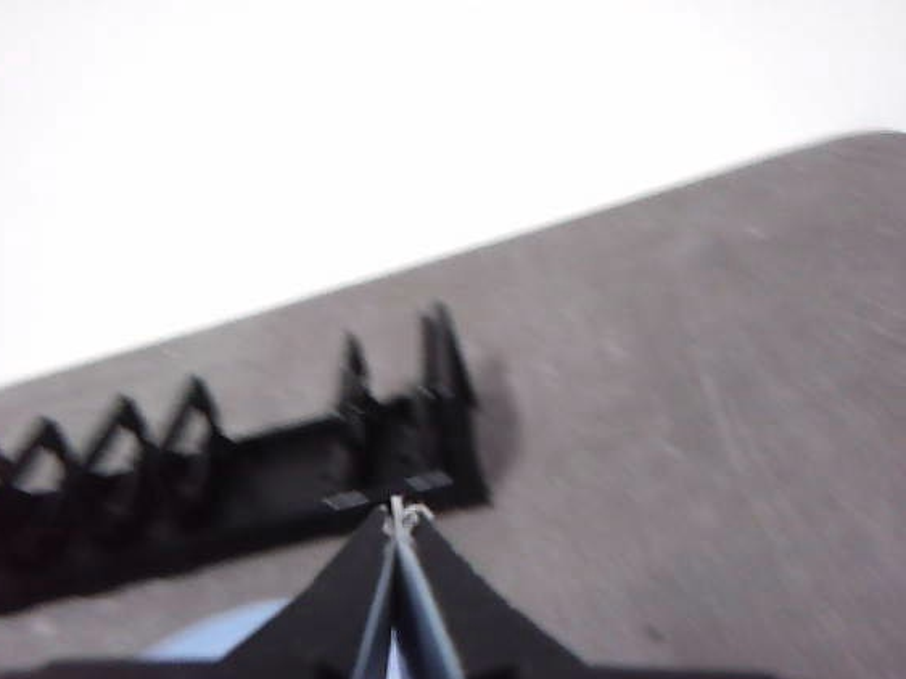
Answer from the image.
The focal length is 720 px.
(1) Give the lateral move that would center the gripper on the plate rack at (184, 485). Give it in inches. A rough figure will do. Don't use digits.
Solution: left by six inches
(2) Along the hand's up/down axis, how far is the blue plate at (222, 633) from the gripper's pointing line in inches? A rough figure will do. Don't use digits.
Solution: down by seven inches
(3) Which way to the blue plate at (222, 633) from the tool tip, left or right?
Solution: left
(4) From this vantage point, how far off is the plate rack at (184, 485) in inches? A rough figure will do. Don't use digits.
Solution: eighteen inches
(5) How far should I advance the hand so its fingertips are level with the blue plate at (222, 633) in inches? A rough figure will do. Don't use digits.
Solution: eight inches
